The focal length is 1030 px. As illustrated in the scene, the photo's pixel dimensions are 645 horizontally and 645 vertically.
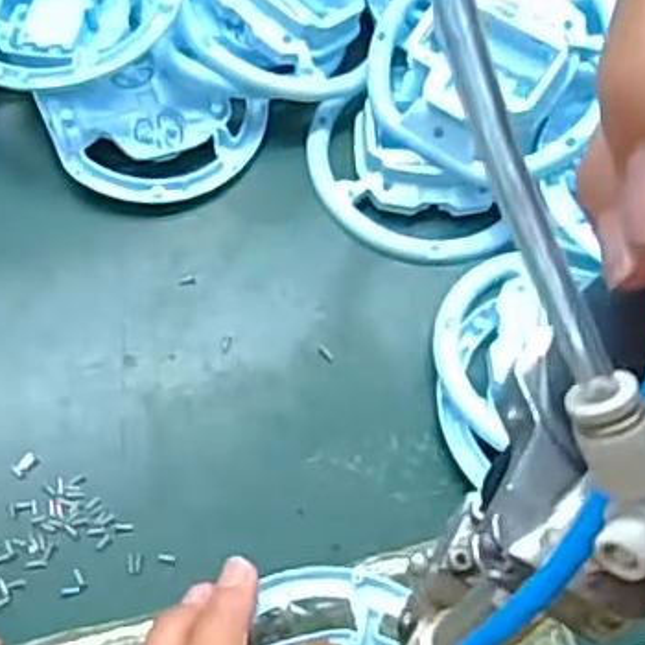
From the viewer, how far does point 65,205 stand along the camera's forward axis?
43.9 centimetres

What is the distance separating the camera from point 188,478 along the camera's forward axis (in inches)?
15.48

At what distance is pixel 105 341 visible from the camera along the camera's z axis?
0.415m

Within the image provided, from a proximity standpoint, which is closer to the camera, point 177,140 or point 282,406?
point 282,406

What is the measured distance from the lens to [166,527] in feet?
1.262

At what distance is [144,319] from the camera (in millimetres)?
421

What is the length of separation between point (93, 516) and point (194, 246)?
0.123 meters

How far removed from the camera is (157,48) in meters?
0.444

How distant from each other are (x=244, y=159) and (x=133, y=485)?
0.153 meters

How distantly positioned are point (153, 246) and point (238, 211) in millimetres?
40

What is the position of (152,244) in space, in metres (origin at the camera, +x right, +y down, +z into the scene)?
(-0.073, -0.033, 0.436)

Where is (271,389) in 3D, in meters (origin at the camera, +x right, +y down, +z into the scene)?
(-0.021, 0.027, 0.412)

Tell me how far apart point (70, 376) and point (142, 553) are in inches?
3.07

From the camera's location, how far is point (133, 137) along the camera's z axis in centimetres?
44.9

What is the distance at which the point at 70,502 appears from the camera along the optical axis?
1.265 ft

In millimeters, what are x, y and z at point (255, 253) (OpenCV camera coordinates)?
(-29, -29, 439)

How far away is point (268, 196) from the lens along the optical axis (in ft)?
1.474

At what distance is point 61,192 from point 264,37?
11.1cm

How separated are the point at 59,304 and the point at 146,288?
37mm
